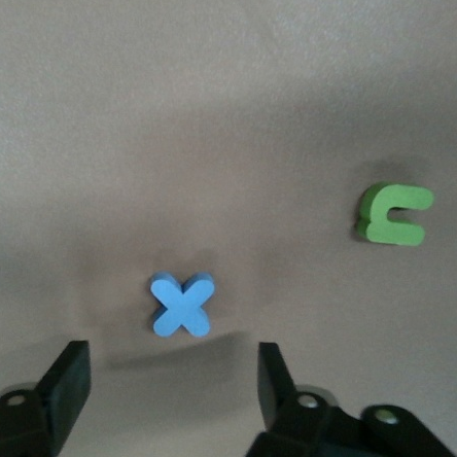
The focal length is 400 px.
Question: Turn the image a quarter turn counterclockwise. Which of the blue cross-shaped letter located at (181, 303) or the small green letter located at (385, 197) would then be further left? Return JSON.
Answer: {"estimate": "the small green letter"}

Question: One person says the small green letter located at (385, 197) is left of the blue cross-shaped letter located at (181, 303) in the camera view; another says right. Which word did the correct person use: left or right? Return JSON.
Answer: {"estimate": "right"}

Question: If the left and right halves of the photo were swapped, would the small green letter located at (385, 197) end up in the left half? Return JSON.
Answer: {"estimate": "yes"}

